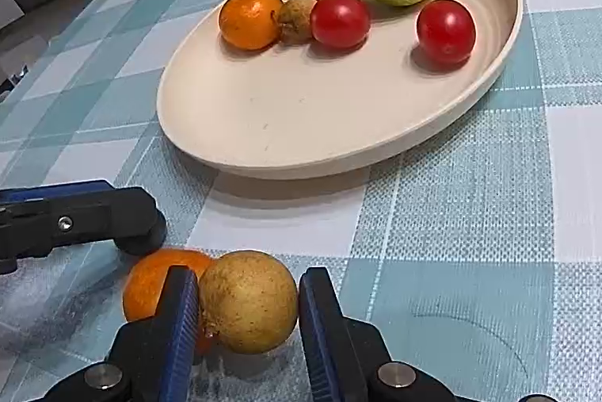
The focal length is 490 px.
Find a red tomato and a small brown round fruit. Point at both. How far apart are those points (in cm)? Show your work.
Red tomato: pixel (445, 26), depth ≈ 19.3 cm
Small brown round fruit: pixel (247, 288), depth ≈ 11.7 cm
Offset across the image ≈ 12.5 cm
Depth offset = 19.3 - 11.7 = 7.6 cm
Distance = sqrt(offset across the image^2 + depth offset^2) = sqrt(12.5^2 + 7.6^2) = 14.6 cm
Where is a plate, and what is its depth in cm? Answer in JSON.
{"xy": [283, 112], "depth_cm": 24.1}
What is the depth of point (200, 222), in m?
0.219
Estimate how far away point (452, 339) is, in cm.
13.3
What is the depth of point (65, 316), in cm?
21.6
